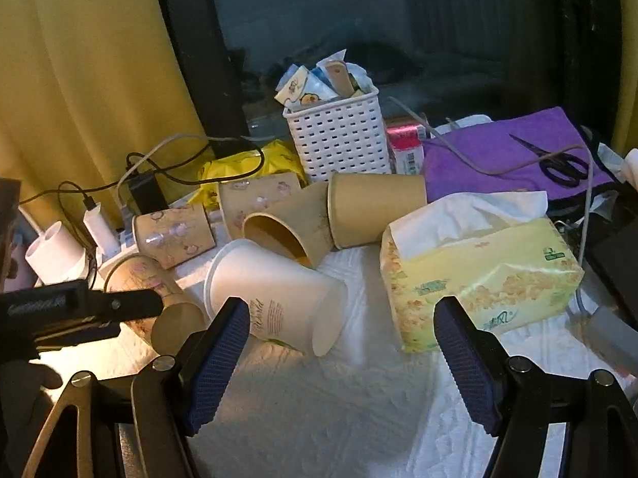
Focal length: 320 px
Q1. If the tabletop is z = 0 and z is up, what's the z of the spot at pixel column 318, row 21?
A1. 20 cm.

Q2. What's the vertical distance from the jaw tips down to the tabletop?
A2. 9 cm.

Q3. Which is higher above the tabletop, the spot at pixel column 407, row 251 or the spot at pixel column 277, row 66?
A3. The spot at pixel column 277, row 66.

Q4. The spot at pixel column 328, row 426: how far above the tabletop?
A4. 0 cm.

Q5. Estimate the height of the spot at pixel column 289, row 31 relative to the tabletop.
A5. 20 cm.

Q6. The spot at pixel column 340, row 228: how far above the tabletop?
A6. 4 cm.

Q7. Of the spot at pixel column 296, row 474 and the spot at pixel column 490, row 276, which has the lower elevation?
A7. The spot at pixel column 296, row 474.

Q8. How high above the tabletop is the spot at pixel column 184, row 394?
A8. 12 cm.

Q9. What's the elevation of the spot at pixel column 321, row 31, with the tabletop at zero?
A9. 18 cm.

